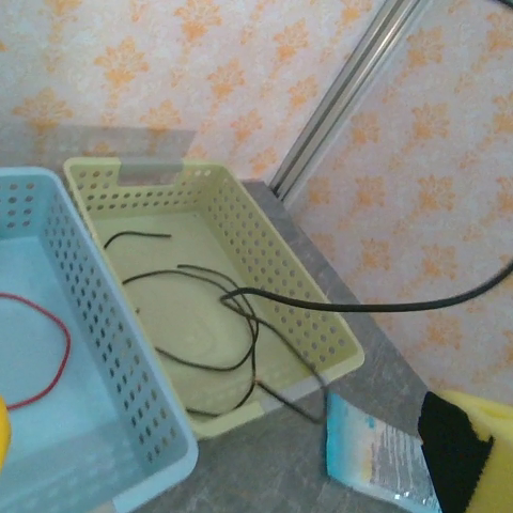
The off-center distance of the blue basket at (99, 342) from the gripper centerline is 10 centimetres left.
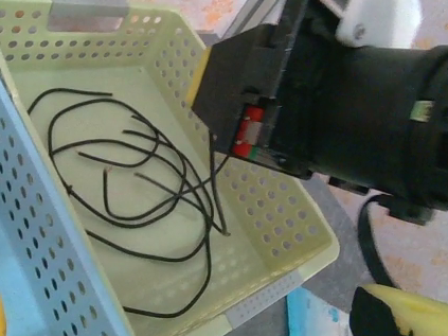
The off-center distance of the light blue perforated basket at (18, 249) from the gripper centerline is 11 centimetres left.
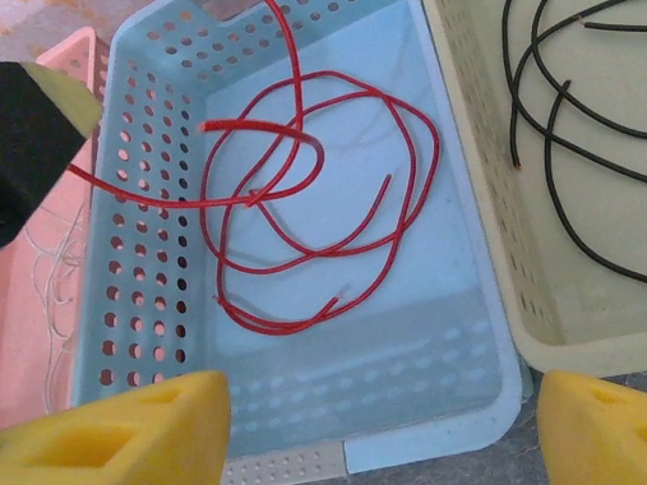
The off-center distance of the green basket at (480, 160) from the gripper centerline is 4 centimetres right.
